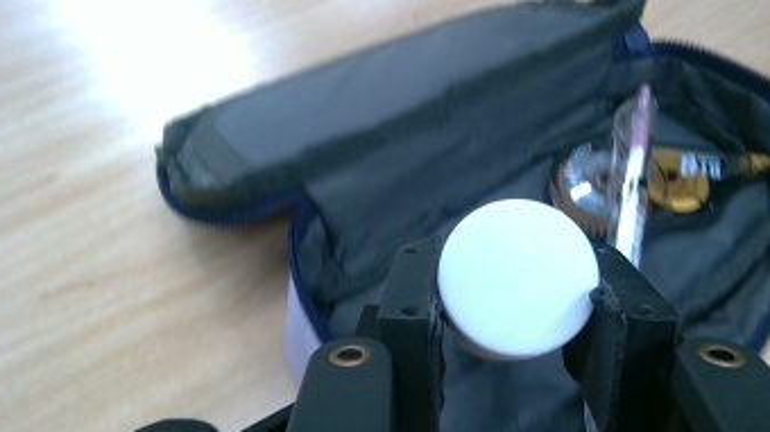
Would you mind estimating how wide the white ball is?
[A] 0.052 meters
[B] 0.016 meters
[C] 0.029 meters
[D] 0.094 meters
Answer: C
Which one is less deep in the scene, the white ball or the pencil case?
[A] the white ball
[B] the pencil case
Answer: A
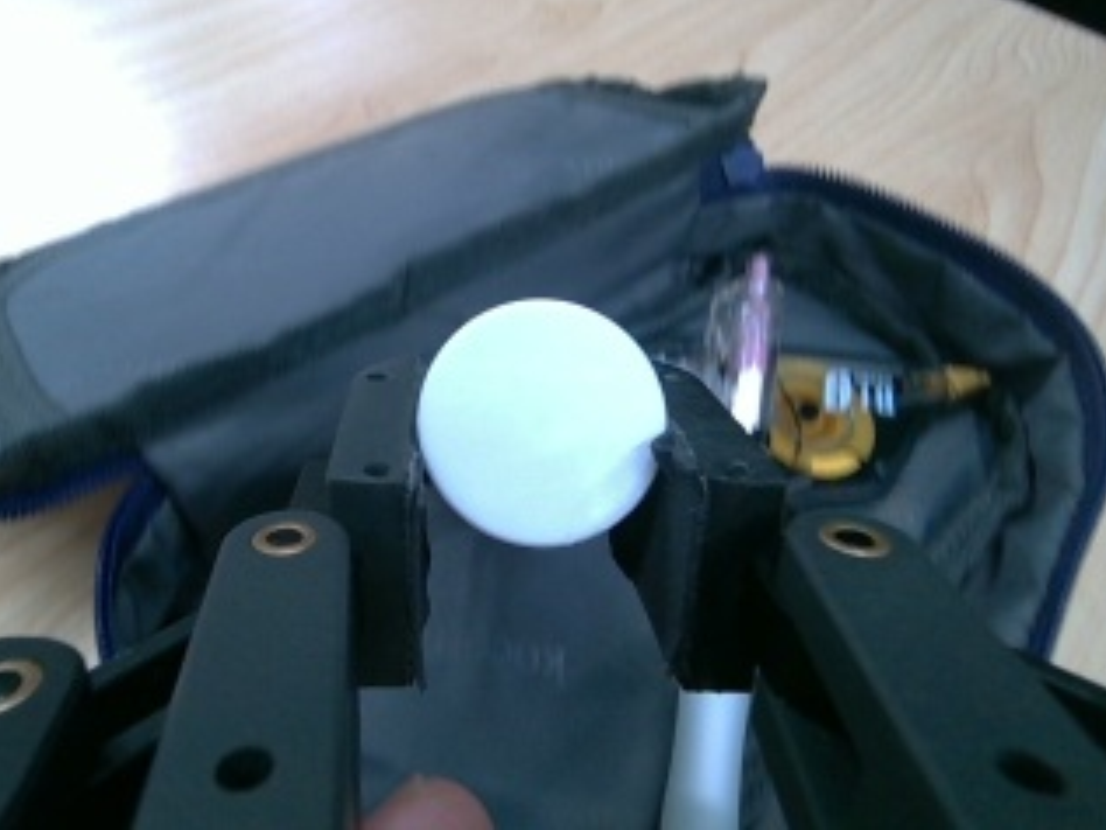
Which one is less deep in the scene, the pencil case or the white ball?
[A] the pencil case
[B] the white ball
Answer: B
